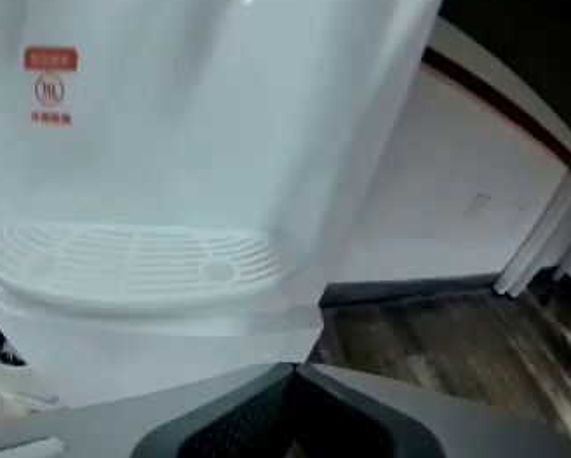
**Question:** Which one is closer to the lens, the spot at (383, 276) or the spot at (441, 187), in this image?
1: the spot at (441, 187)
2: the spot at (383, 276)
**Answer:** 1

**Question:** Which one is closer to the lens, the spot at (446, 350) or the spot at (357, 145), in this image?
1: the spot at (446, 350)
2: the spot at (357, 145)
**Answer:** 2

**Question:** Which one is closer to the lens, the spot at (382, 370) or the spot at (436, 46), in this image?
1: the spot at (436, 46)
2: the spot at (382, 370)
**Answer:** 1

**Question:** Checking: how far is the spot at (436, 46) from the spot at (357, 145)?
1: 99 centimeters
2: 66 centimeters
3: 44 centimeters
**Answer:** 3

